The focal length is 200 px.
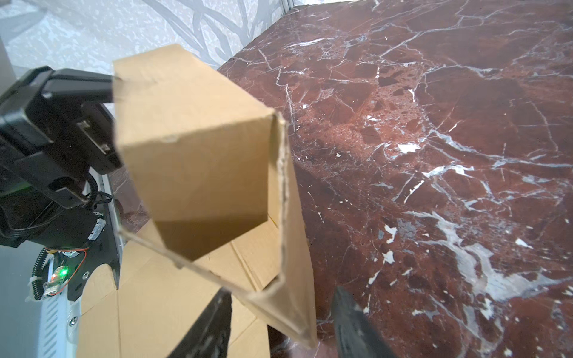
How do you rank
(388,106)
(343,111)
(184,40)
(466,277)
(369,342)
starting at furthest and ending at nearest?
(184,40)
(343,111)
(388,106)
(466,277)
(369,342)

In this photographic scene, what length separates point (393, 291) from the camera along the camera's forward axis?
16.6 cm

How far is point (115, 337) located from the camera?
216 millimetres

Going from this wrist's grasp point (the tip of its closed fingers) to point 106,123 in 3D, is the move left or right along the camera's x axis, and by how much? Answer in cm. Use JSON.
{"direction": "left", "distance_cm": 13.4}

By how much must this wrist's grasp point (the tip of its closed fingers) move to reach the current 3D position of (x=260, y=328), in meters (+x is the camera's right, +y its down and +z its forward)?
(-0.014, 0.070, 0.080)

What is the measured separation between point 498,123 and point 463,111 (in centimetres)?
3.4

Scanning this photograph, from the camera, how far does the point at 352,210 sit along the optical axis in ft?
0.71

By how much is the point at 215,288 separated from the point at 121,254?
185mm

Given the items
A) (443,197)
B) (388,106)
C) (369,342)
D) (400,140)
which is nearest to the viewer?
(369,342)

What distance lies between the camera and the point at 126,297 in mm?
238

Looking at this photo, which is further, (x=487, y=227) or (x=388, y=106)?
(x=388, y=106)

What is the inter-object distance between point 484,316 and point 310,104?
304 mm

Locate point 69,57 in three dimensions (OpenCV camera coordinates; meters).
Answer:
(-0.471, -0.259, 0.454)

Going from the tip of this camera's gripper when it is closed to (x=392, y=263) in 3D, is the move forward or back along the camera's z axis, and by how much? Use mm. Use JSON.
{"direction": "forward", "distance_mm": 83}

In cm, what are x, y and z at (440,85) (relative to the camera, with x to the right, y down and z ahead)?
(21.6, -11.9, 27.0)

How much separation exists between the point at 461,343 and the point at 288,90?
0.38 meters

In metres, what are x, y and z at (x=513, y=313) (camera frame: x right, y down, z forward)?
(0.161, 0.085, 0.138)

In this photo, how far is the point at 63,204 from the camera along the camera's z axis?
144 millimetres

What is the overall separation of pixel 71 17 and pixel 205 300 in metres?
0.62

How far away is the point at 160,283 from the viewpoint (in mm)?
235

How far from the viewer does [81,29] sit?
0.45 m

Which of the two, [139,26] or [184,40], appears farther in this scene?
[184,40]

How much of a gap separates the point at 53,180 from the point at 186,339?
0.15 m

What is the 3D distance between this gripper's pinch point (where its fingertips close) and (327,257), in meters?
0.12

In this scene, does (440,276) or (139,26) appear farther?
(139,26)

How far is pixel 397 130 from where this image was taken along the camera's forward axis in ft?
0.83

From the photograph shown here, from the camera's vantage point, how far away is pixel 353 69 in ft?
1.16
